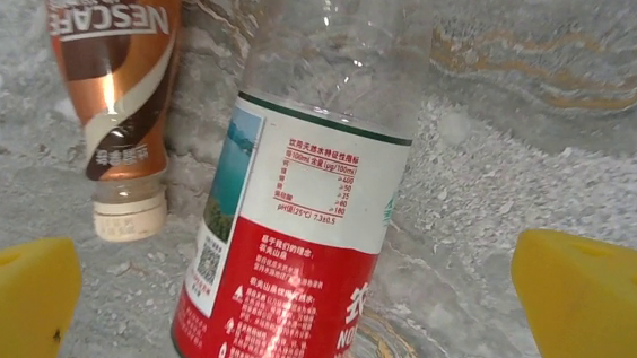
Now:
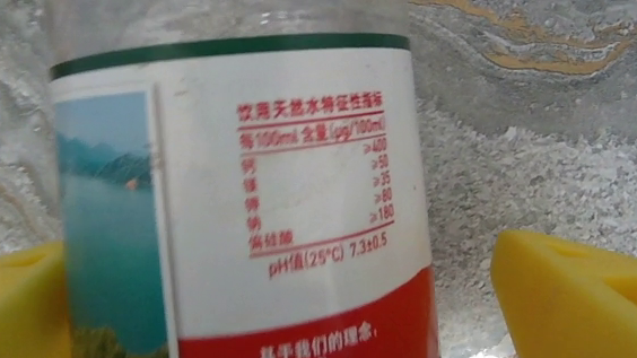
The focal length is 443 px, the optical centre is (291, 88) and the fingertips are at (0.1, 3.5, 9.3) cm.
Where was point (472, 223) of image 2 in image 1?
[545, 214]
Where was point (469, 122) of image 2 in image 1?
[535, 145]
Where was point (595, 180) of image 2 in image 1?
out of view
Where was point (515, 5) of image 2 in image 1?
[561, 64]
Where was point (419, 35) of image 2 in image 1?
[495, 89]
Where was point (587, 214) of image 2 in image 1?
[634, 207]
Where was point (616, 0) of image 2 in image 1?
out of view
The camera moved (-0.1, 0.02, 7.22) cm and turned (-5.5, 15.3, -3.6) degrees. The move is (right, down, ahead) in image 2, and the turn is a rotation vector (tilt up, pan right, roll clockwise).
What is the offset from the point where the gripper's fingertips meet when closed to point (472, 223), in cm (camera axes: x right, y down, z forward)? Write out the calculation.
In image 1: (545, 214)
Lens distortion: small
With the camera's turn undone = (545, 214) rotated by (5.5, -15.3, 3.6) degrees = (396, 169)
Shift in x = 396 - 472 = -76 px
Pixels from centre = 396 - 291 = 105 px
Depth = (focal length · move right - pixels from centre · move ahead) / shift = (443 · (-0.1) - 105 · 7.22) / (-76) = (-44.3 - 758.1) / (-76) = -802.4 / (-76) = 10.6 cm
Right of the camera = (x - centre x) · depth / focal length = (472 - 291) · 10.6 / 443 = 4.3 cm
Down from the camera = (y - centre y) · depth / focal length = (223 - 88) · 10.6 / 443 = 3.2 cm
Offset = (right, down, depth) - fingertips = (4.3, 3.2, 10.6) - (0.1, 3.5, 9.3) = (4.2, -0.3, 1.3) cm
Between the fingers? maybe
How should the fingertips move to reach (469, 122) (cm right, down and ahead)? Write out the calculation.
In image 1: (535, 145)
Lens distortion: small
With the camera's turn undone = (535, 145) rotated by (5.5, -15.3, 3.6) degrees = (394, 109)
Shift in x = 394 - 469 = -75 px
Pixels from centre = 394 - 291 = 103 px
Depth = (focal length · move right - pixels from centre · move ahead) / shift = (443 · (-0.1) - 103 · 7.22) / (-75) = (-44.3 - 743.66) / (-75) = -787.96 / (-75) = 10.5 cm
Right of the camera = (x - centre x) · depth / focal length = (469 - 291) · 10.5 / 443 = 4.2 cm
Down from the camera = (y - centre y) · depth / focal length = (122 - 88) · 10.5 / 443 = 0.8 cm
Offset = (right, down, depth) - fingertips = (4.2, 0.8, 10.5) - (0.1, 3.5, 9.3) = (4.1, -2.7, 1.2) cm
Between the fingers? no
